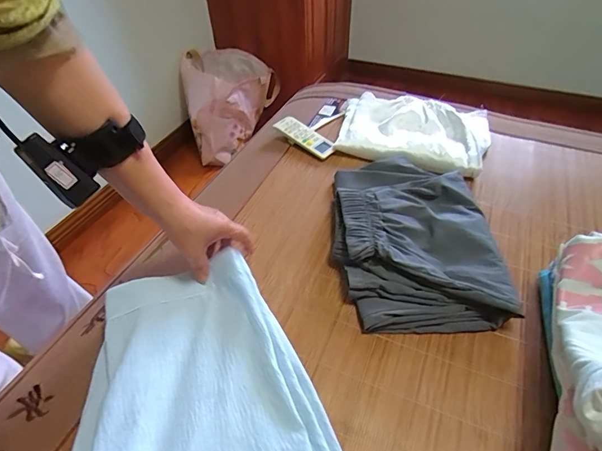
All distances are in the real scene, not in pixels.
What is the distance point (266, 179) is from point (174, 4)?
139.4 centimetres

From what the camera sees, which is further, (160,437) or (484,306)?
(484,306)

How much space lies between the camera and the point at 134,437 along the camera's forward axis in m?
0.354

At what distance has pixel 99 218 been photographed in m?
1.387

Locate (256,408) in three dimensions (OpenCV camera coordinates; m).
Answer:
(-0.045, 0.189, 0.383)

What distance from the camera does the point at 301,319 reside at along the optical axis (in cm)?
46.9

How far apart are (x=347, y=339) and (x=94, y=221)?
123.4 centimetres

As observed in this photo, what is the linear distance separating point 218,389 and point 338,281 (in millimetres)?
205

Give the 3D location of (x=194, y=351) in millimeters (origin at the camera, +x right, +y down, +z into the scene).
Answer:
(-118, 142, 421)

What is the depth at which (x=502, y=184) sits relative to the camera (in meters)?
0.663

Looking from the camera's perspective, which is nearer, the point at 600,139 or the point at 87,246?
the point at 600,139

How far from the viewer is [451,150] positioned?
2.184 feet

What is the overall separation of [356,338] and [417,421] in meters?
0.110

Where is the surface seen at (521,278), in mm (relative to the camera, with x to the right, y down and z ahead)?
(308, 74, 511)

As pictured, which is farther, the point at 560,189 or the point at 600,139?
the point at 600,139

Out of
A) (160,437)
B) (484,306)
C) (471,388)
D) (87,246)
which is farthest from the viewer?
(87,246)

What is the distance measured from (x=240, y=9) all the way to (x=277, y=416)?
1701 millimetres

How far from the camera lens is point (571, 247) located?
0.426m

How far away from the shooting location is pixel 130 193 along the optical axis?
15.99 inches

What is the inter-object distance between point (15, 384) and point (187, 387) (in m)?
0.215

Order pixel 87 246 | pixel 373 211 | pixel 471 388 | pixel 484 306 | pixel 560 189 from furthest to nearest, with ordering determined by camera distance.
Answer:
pixel 87 246 > pixel 560 189 > pixel 373 211 > pixel 484 306 > pixel 471 388

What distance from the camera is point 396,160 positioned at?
64.9 centimetres

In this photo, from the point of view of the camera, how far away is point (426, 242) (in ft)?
1.713
